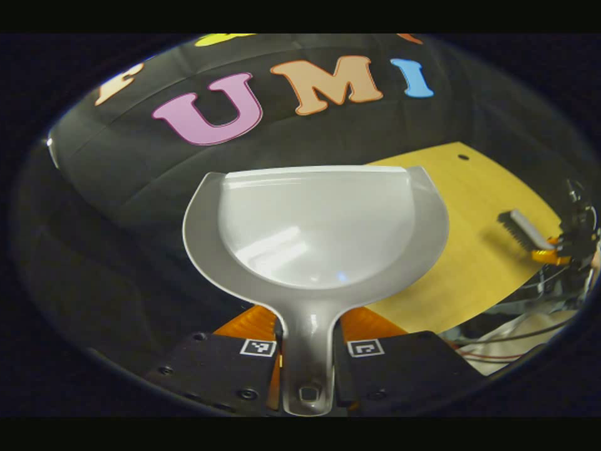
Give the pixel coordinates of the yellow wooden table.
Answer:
[474, 264]

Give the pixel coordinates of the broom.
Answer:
(527,231)

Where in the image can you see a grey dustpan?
(317, 225)

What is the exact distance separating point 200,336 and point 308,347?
0.059 meters

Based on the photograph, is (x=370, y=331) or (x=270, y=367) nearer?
(x=270, y=367)

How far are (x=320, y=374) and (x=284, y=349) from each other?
0.085 ft

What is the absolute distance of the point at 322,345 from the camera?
9.1cm

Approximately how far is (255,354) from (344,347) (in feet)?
0.120

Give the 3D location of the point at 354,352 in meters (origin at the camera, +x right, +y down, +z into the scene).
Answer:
(0.021, 0.057, 0.061)

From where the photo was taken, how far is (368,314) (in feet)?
0.334

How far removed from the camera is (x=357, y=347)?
6.4 centimetres

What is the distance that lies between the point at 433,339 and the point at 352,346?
0.124 ft

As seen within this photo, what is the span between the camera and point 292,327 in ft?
0.330

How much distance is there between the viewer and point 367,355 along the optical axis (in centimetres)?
5.8

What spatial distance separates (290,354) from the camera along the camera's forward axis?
88mm

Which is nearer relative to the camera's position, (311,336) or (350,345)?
(350,345)

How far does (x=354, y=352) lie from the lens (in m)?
0.061

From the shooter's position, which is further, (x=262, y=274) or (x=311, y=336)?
(x=262, y=274)

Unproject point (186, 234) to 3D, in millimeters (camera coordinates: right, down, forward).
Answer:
(-84, 7, 129)

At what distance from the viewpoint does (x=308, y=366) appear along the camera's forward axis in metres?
0.082
